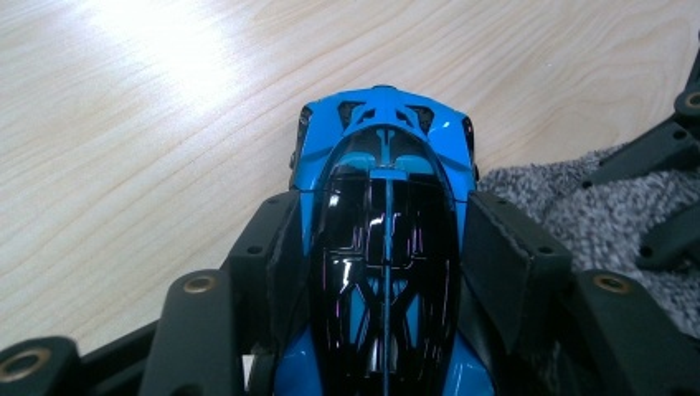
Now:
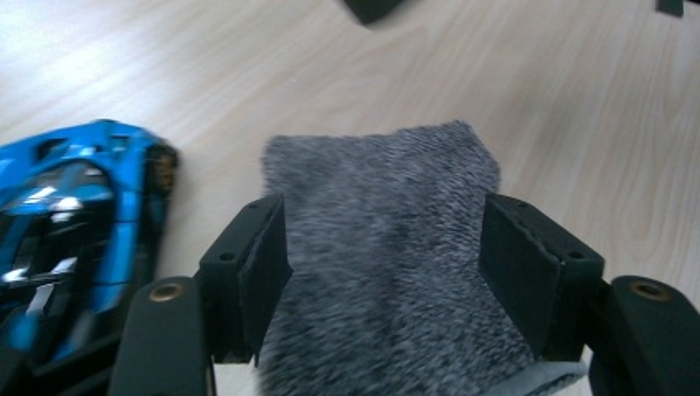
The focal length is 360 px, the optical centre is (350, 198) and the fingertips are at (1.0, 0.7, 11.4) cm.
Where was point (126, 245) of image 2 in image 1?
[466, 227]
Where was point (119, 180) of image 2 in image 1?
[437, 154]
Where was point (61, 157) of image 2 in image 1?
[370, 121]
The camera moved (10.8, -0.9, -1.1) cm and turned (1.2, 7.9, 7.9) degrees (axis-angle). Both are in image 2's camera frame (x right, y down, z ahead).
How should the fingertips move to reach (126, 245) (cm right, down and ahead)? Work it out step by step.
In image 1: (466, 227)
Lens distortion: small
Corrected for the turn = (466, 227) rotated by (-1.2, -7.9, -7.9) degrees = (417, 221)
Disparity in x = 417 - 126 = 291 px
Pixels from centre = 417 - 350 = 67 px
Depth = (focal length * move right - pixels from centre * move ahead) / disparity = (360 * 10.8 - 67 * (-1.1)) / 291 = (3888 - (-73.7)) / 291 = 3961.7 / 291 = 13.6 cm
Right of the camera = (x - centre x) * depth / focal length = (126 - 350) * 13.6 / 360 = -8.5 cm
Down from the camera = (y - centre y) * depth / focal length = (245 - 198) * 13.6 / 360 = 1.8 cm
From the fingertips = (right, down, depth) - fingertips = (-8.5, 1.8, 13.6) - (1.0, 0.7, 11.4) = (-9.5, 1.1, 2.2) cm
Would the fingertips close on that exact spot? no
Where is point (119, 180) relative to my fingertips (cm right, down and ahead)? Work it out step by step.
In image 1: (437, 154)
Lens distortion: small
Corrected for the turn = (437, 154) rotated by (-1.2, -7.9, -7.9) degrees = (380, 155)
Disparity in x = 380 - 119 = 261 px
Pixels from centre = 380 - 350 = 30 px
Depth = (focal length * move right - pixels from centre * move ahead) / disparity = (360 * 10.8 - 30 * (-1.1)) / 261 = (3888 - (-33)) / 261 = 3921 / 261 = 15.0 cm
Right of the camera = (x - centre x) * depth / focal length = (119 - 350) * 15.0 / 360 = -9.6 cm
Down from the camera = (y - centre y) * depth / focal length = (180 - 198) * 15.0 / 360 = -0.8 cm
From the fingertips = (right, down, depth) - fingertips = (-9.6, -0.8, 15.0) - (1.0, 0.7, 11.4) = (-10.6, -1.5, 3.6) cm
Would the fingertips close on that exact spot? no
